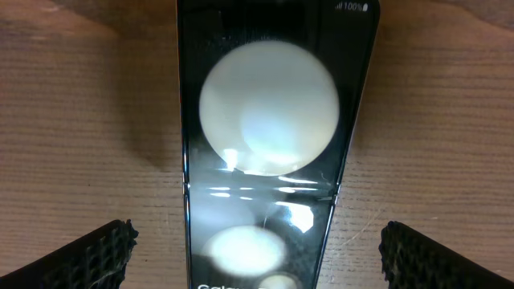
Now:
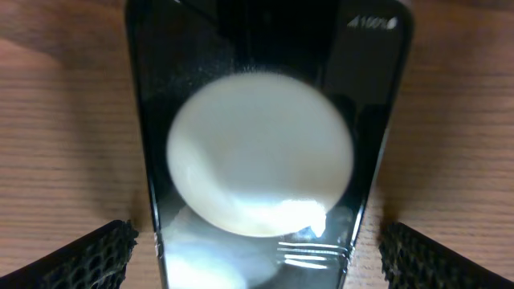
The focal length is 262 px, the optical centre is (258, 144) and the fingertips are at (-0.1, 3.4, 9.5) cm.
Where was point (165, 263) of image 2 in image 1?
[189, 202]
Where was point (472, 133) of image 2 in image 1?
[426, 94]
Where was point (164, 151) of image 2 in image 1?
[196, 103]
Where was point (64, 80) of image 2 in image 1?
[121, 48]
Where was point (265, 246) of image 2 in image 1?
[271, 185]
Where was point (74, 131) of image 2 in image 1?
[122, 90]
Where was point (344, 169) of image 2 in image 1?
[333, 117]
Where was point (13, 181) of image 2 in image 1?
[66, 133]
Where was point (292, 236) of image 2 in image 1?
[293, 175]
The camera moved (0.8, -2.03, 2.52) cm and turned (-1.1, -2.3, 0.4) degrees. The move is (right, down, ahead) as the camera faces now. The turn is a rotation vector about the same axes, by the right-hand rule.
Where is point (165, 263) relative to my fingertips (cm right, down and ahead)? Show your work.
Match in image 1: (189, 202)
Lens distortion: small
With the camera's turn undone = (189, 202) rotated by (1.1, 2.3, -0.4) degrees = (201, 197)
Disparity in y = 197 - 263 = -66 px
Pixels from centre = 197 - 144 = 53 px
Depth = (focal length × move down - pixels from centre × move ahead) / disparity = (262 × (-2.03) - 53 × 2.52) / (-66) = (-531.86 - 133.56) / (-66) = -665.42 / (-66) = 10.1 cm
Right of the camera = (x - centre x) × depth / focal length = (165 - 258) × 10.1 / 262 = -3.6 cm
Down from the camera = (y - centre y) × depth / focal length = (263 - 144) × 10.1 / 262 = 4.6 cm
From the fingertips = (right, down, depth) - fingertips = (-3.6, 4.6, 10.1) - (-0.1, 3.4, 9.5) = (-3.5, 1.2, 0.6) cm
Is that point where the fingertips would close? maybe
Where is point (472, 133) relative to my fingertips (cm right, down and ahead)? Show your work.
Match in image 1: (426, 94)
Lens distortion: small
With the camera's turn undone = (426, 94) rotated by (1.1, 2.3, -0.4) degrees = (442, 86)
Disparity in y = 86 - 133 = -47 px
Pixels from centre = 86 - 144 = -58 px
Depth = (focal length × move down - pixels from centre × move ahead) / disparity = (262 × (-2.03) - (-58) × 2.52) / (-47) = (-531.86 - (-146.16)) / (-47) = -385.7 / (-47) = 8.2 cm
Right of the camera = (x - centre x) × depth / focal length = (472 - 258) × 8.2 / 262 = 6.7 cm
Down from the camera = (y - centre y) × depth / focal length = (133 - 144) × 8.2 / 262 = -0.3 cm
From the fingertips = (right, down, depth) - fingertips = (6.7, -0.3, 8.2) - (-0.1, 3.4, 9.5) = (6.8, -3.7, -1.3) cm
Is that point where the fingertips would close? no
